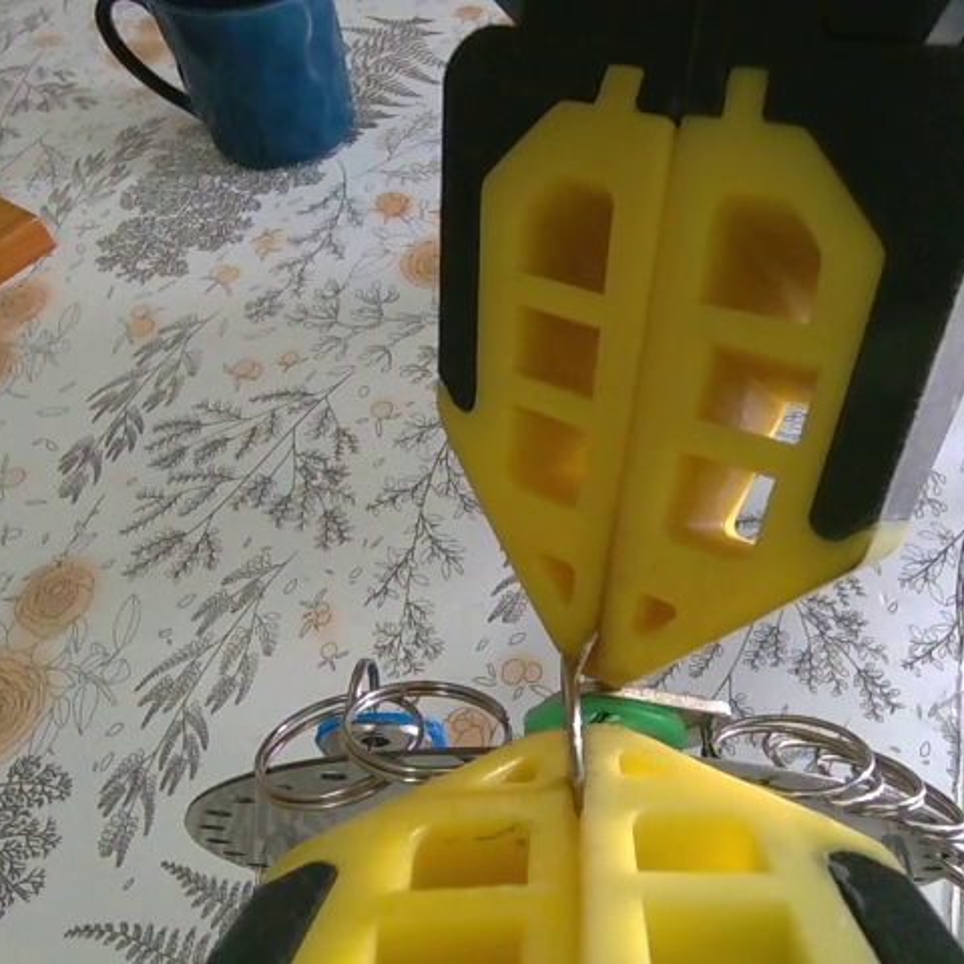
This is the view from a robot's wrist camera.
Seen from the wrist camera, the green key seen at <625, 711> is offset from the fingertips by 0.6 cm to the right.
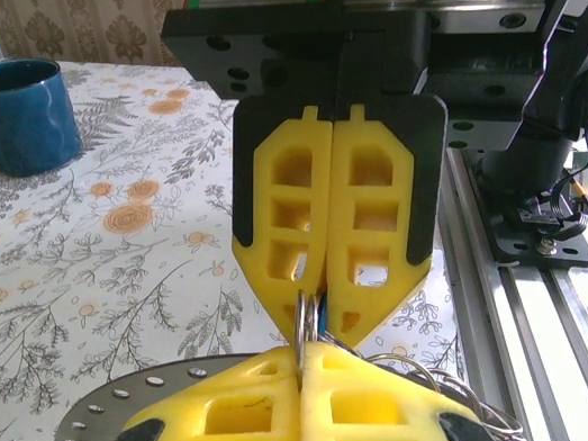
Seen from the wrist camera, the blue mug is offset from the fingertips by 24.1 cm to the left.
